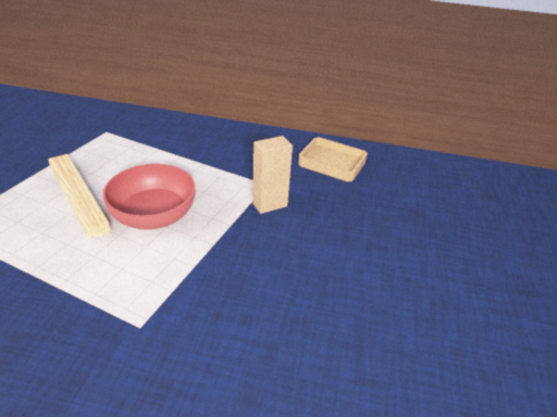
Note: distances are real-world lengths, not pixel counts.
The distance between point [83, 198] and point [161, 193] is 10.5 cm.
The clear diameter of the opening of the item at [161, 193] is 11.6 cm.
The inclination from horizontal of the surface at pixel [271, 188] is 90 deg.
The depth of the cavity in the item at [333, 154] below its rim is 1.3 cm.
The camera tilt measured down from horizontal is 39 deg.
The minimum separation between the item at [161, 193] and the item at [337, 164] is 19.0 cm.
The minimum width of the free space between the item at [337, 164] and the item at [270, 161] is 9.3 cm.
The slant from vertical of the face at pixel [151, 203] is 90 deg.
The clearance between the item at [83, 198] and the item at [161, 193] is 0.8 cm.
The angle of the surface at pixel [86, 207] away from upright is 90 deg.
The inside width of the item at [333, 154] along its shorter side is 7.0 cm.
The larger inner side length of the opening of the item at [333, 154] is 9.0 cm.
